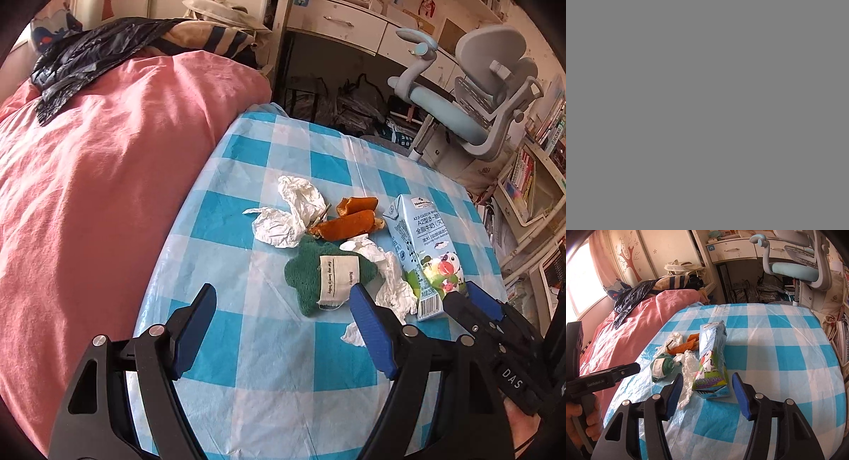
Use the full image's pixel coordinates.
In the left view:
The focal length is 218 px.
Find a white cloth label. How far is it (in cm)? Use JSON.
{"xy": [327, 278], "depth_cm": 15.2}
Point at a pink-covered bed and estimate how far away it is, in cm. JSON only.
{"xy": [106, 195], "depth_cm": 14.2}
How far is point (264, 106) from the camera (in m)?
0.384
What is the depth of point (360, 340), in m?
0.151
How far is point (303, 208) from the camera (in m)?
0.207
